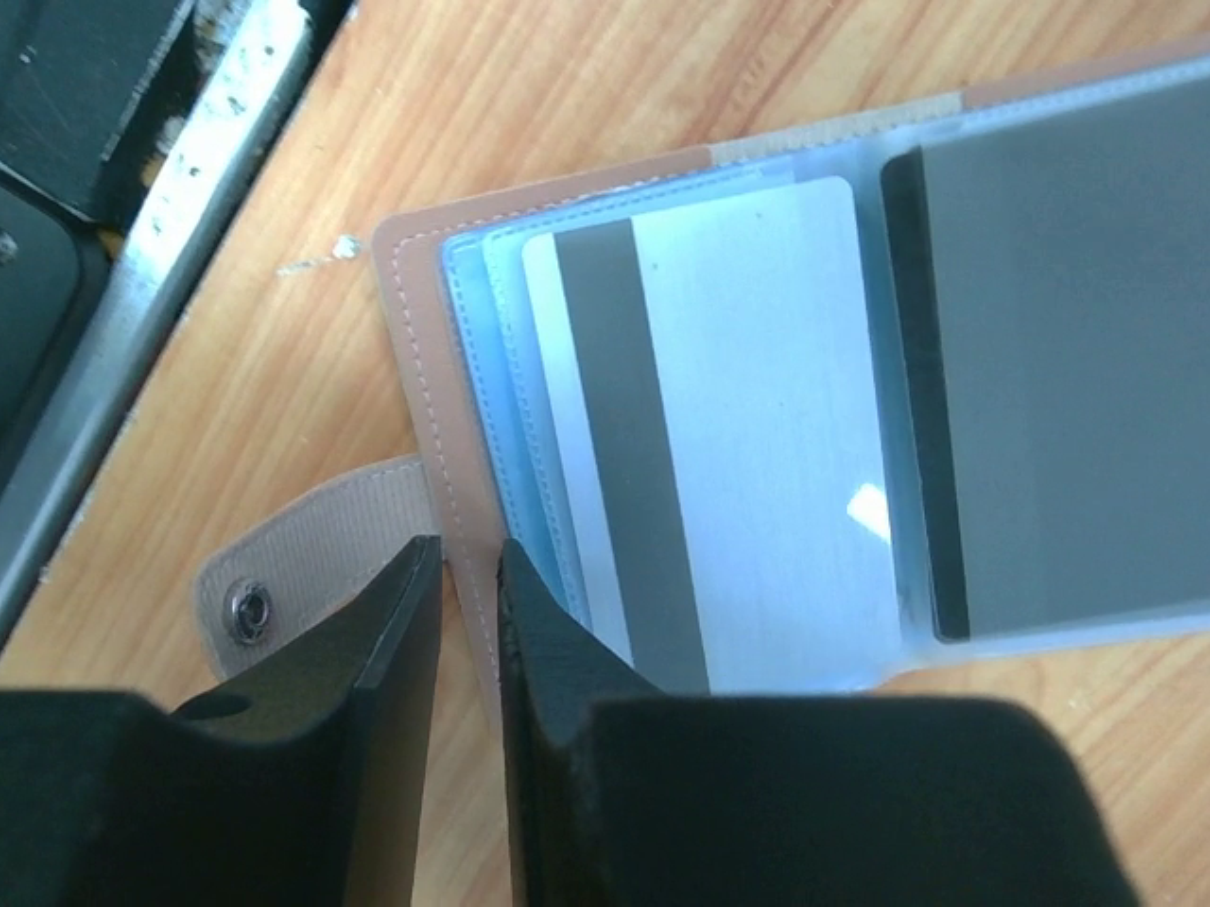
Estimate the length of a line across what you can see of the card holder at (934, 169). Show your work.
Actual size ≈ 9.9 cm
Opposite edges: (833, 121), (942, 662)
Size in the image = √((942 − 833)² + (662 − 121)²) = 552 px
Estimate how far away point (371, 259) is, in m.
0.145
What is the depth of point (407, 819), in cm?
10.2
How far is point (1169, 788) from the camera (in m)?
0.165
